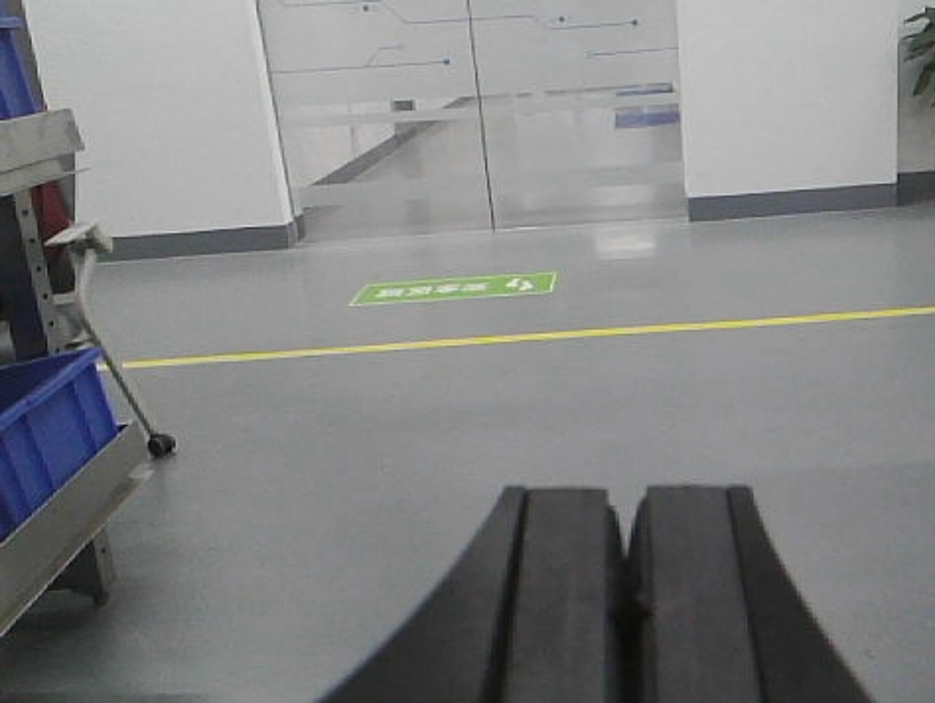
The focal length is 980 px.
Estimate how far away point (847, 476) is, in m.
2.017
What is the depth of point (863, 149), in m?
4.311
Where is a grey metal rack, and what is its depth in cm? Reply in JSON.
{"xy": [60, 522], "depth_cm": 143.9}
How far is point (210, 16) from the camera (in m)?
4.001
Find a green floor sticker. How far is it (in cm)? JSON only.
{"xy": [452, 291], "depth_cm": 351.3}
